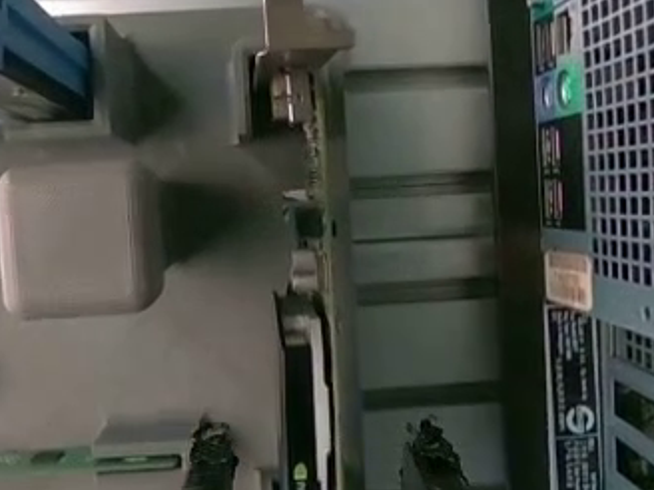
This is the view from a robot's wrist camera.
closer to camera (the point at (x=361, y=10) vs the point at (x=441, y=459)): The point at (x=441, y=459).
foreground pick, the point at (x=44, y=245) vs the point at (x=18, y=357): The point at (x=44, y=245).
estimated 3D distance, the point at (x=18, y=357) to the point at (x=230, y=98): 122 millimetres.
